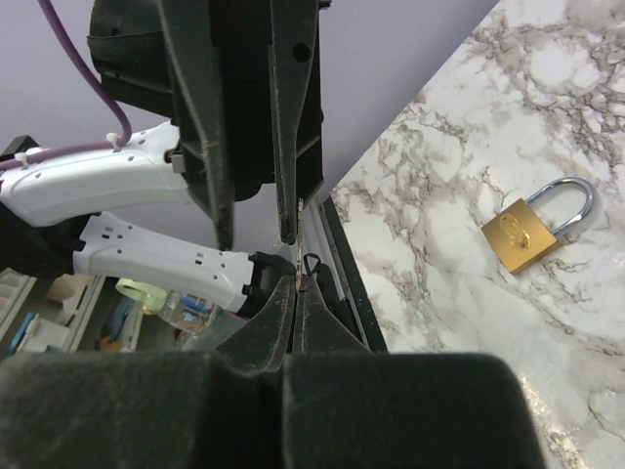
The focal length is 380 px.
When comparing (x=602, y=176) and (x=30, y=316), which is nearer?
(x=602, y=176)

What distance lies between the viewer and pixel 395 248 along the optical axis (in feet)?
1.708

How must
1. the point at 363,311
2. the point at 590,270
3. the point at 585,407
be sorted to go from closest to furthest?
the point at 585,407
the point at 590,270
the point at 363,311

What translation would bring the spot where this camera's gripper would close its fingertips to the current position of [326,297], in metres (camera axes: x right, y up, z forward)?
(0.023, -0.072, 0.427)

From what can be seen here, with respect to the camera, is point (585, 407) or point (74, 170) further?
point (74, 170)

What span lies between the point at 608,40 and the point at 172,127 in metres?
0.451

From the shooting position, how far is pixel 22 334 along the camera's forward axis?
191.9 cm

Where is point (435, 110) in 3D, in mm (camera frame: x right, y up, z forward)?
(183, 192, 583)

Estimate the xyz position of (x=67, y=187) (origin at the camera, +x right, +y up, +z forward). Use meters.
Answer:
(-0.217, 0.043, 0.334)

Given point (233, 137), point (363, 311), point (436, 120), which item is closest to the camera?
point (233, 137)

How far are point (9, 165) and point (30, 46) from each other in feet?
0.992

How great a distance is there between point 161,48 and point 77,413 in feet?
0.827

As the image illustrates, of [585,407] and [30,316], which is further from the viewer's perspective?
[30,316]

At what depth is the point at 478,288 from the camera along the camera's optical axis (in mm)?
395

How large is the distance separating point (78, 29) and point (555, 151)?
622mm

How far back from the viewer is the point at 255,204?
772 millimetres

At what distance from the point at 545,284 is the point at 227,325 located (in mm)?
648

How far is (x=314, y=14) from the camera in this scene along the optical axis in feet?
0.526

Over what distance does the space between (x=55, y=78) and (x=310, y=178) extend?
1.876 feet

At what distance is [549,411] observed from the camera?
29.8 centimetres

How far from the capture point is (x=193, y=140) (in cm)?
18.1

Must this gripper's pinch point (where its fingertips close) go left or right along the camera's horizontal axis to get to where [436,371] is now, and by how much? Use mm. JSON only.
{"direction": "right", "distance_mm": 17}

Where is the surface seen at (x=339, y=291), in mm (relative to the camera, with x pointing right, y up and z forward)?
(37, -83, 581)

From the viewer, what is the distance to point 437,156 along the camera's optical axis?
0.534m

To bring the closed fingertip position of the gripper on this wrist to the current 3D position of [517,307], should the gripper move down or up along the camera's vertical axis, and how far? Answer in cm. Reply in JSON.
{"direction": "down", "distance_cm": 4.6}

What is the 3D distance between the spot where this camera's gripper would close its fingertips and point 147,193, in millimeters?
242

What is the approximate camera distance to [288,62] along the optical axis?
0.156m
